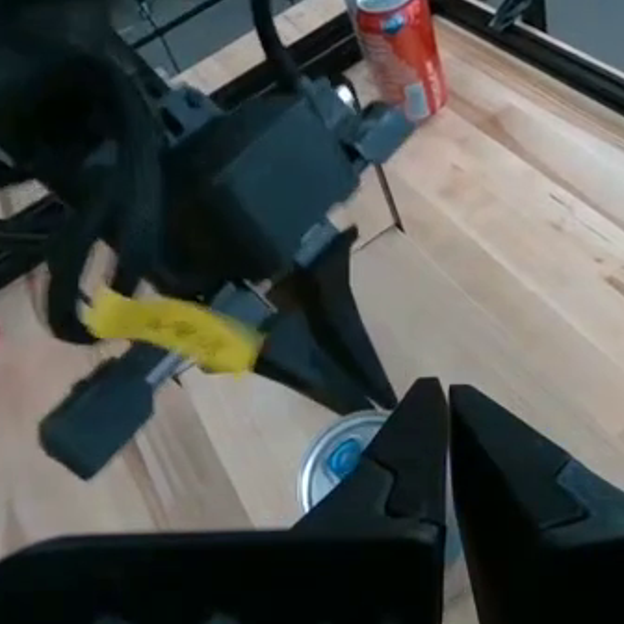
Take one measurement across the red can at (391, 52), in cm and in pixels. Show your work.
Actual size ≈ 6.3 cm
Edge pixels: (366, 59), (434, 41)
Size in pixels = √((434 - 366)² + (59 - 41)²) = 70 px
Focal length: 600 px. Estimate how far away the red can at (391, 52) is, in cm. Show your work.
Depth = focal length × actual size / size in pixels = 600 × 6.3 / 70 = 54.0 cm
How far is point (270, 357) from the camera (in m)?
0.213
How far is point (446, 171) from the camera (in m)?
0.551
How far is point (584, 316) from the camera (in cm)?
43.5
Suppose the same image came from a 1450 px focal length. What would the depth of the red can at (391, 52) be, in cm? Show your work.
Depth = focal length × actual size / size in pixels = 1450 × 6.3 / 70 = 130.5 cm
